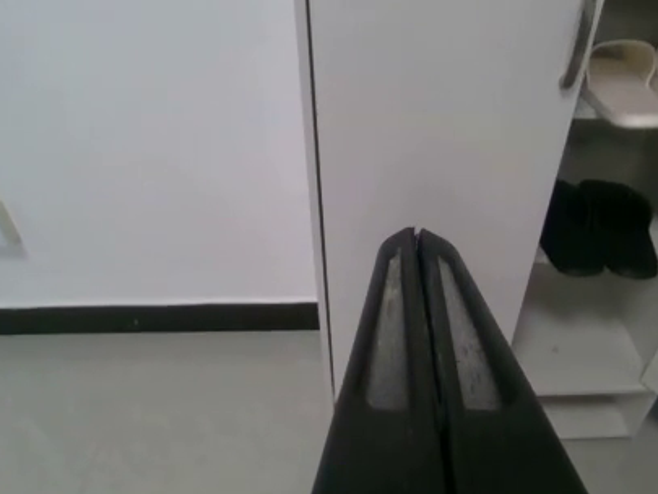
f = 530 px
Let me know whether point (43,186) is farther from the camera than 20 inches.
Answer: Yes
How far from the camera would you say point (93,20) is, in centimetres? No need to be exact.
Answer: 83 centimetres
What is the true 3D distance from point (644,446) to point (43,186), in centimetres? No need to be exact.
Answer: 122 centimetres
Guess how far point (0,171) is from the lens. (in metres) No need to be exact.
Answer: 0.98 metres
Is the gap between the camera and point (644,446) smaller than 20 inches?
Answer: No
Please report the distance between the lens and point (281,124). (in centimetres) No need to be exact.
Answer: 91 centimetres
